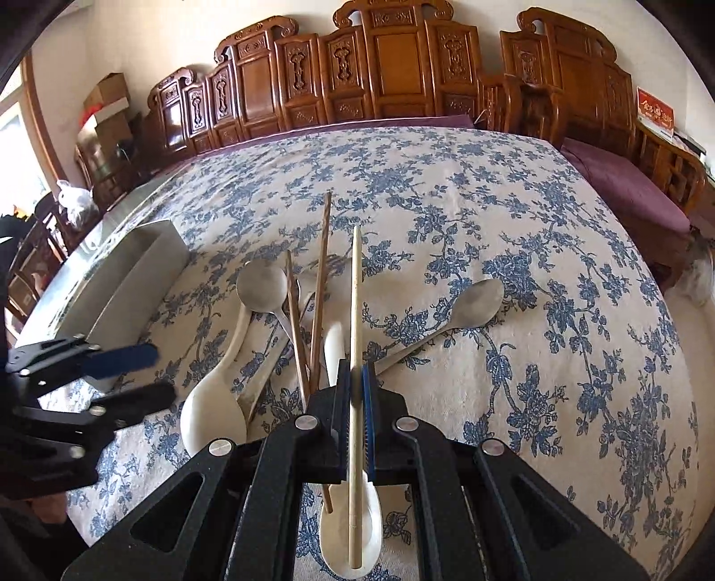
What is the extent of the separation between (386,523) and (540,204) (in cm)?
34.5

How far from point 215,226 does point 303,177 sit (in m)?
0.15

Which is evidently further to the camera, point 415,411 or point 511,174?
point 511,174

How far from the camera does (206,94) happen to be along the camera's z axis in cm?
106.6

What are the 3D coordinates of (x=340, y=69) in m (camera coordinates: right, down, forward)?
(-0.067, -1.025, 0.896)

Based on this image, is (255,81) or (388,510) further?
(255,81)

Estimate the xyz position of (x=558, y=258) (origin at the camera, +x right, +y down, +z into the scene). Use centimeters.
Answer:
(18.7, -4.0, 20.2)

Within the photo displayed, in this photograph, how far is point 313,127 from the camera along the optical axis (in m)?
1.06

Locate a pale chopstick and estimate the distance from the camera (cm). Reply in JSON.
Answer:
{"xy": [356, 313], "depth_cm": 15.0}

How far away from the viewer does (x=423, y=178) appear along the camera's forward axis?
0.32 metres

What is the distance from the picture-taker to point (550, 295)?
179 mm

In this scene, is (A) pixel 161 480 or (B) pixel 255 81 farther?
(B) pixel 255 81

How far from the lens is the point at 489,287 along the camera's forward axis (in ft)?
0.58

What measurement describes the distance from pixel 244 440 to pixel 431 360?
0.13 metres

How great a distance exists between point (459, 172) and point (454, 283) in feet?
0.70

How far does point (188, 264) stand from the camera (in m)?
0.28

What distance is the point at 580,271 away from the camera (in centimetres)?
18.8

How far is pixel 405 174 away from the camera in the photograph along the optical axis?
337 mm
